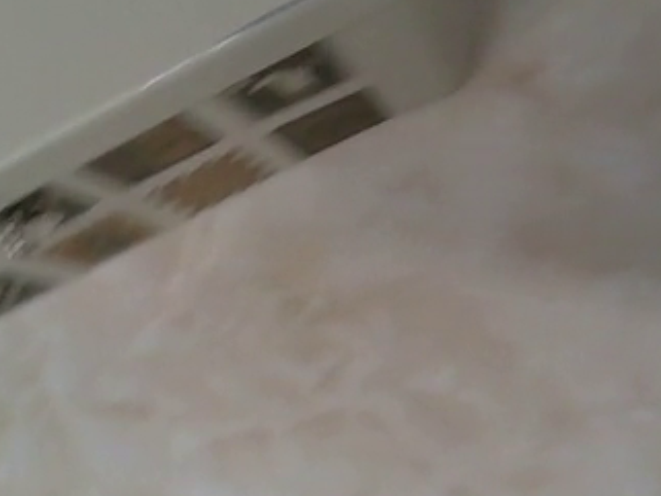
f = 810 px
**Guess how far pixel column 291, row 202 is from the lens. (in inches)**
9.4

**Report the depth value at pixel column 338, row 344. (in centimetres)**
22.9

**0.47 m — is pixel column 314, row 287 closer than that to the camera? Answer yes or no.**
yes

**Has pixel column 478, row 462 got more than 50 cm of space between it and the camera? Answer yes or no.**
no

